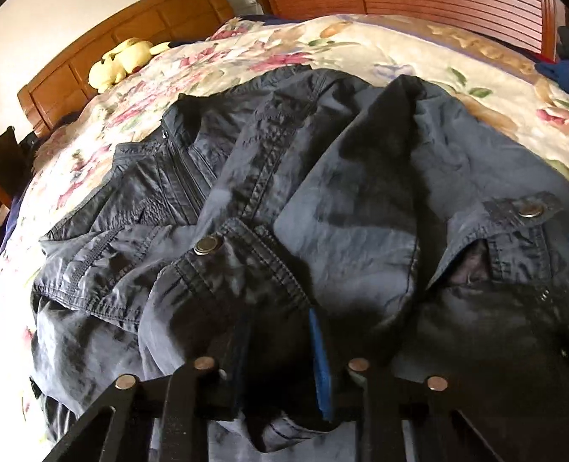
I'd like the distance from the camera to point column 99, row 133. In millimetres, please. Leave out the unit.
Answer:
627
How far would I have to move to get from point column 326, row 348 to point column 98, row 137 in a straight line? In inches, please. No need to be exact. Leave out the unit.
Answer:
33
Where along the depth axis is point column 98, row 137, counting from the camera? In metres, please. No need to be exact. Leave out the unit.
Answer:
0.60
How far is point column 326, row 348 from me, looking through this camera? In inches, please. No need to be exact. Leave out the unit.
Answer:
3
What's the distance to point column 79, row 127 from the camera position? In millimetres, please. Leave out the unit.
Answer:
863
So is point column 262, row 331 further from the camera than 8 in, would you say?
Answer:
no
